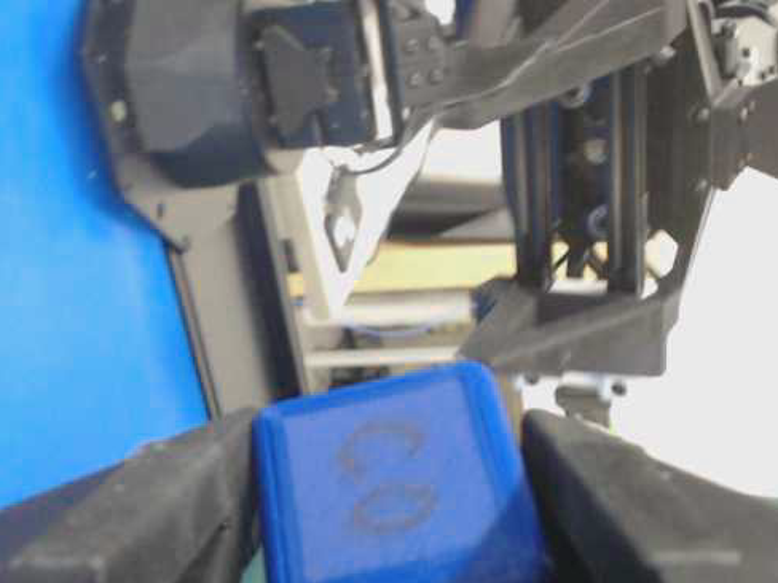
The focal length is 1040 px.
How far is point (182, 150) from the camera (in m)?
0.644
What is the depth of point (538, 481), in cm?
13.7
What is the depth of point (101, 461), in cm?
63.0
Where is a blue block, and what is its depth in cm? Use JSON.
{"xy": [407, 558], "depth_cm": 13.4}
